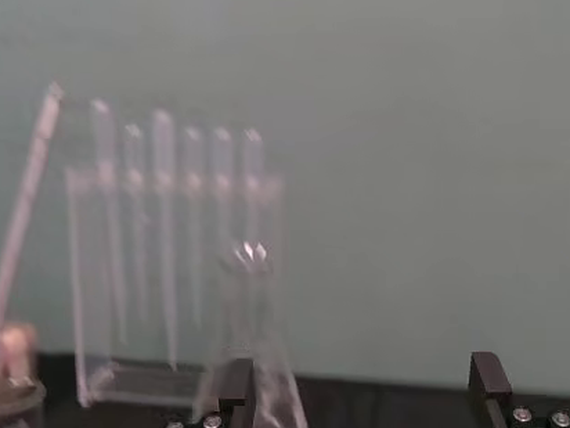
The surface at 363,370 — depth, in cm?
Approx. 76.9 centimetres
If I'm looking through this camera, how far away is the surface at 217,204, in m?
Approx. 0.430 metres
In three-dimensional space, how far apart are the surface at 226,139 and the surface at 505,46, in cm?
Approx. 41.2 centimetres
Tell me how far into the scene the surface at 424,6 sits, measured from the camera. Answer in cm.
Approx. 64.0 centimetres
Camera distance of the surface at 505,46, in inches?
Approx. 25.0 inches
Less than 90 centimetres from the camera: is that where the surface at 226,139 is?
Yep
